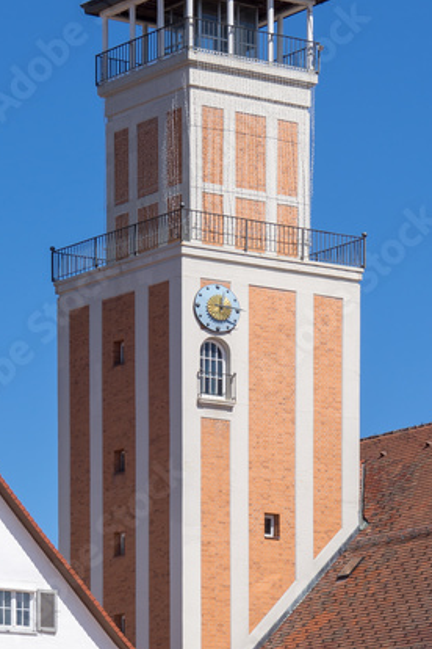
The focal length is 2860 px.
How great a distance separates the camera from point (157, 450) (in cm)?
7233

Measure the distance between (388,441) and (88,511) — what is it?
336 inches

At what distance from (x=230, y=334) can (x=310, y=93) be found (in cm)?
788

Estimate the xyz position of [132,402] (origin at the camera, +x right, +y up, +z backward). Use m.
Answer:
(-2.16, -2.00, -73.64)

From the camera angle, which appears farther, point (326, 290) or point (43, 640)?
point (326, 290)

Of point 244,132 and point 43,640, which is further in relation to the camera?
point 244,132

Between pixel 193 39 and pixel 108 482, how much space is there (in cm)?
1181

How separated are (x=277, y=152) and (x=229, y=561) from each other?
38.0ft

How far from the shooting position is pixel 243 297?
73.2 meters

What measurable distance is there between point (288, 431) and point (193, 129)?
8359mm

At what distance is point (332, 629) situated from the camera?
227 feet

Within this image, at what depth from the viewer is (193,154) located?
245ft

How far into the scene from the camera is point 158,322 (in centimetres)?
7311

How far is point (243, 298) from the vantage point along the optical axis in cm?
7316

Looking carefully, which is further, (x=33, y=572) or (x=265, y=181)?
(x=265, y=181)

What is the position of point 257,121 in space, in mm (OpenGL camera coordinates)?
(1101, 5383, -75966)

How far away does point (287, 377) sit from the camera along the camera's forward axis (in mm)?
73476

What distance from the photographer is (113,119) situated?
77707 millimetres

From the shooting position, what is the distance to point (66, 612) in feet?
201

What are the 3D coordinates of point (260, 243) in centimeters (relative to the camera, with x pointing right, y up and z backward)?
(117, 211, -7500)

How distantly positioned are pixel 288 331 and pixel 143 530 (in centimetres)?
643
